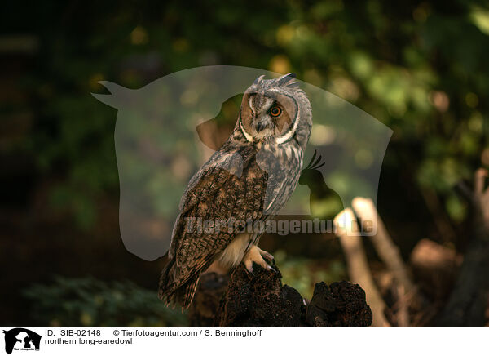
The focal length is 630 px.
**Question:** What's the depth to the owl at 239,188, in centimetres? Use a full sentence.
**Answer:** The estimated depth of the owl at 239,188 from the camera is 87 cm.

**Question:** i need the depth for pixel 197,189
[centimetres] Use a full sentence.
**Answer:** The depth of pixel 197,189 is 87 cm.

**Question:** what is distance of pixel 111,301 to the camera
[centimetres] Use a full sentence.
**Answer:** The estimated depth of pixel 111,301 from the camera is 129 cm.

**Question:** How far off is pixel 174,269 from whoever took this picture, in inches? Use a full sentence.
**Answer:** The estimated depth of pixel 174,269 from the camera is 35 in.

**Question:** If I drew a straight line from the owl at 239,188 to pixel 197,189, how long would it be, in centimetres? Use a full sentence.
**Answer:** From the owl at 239,188 to pixel 197,189 it is 6 cm.

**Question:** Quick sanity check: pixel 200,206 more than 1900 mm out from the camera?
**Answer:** no

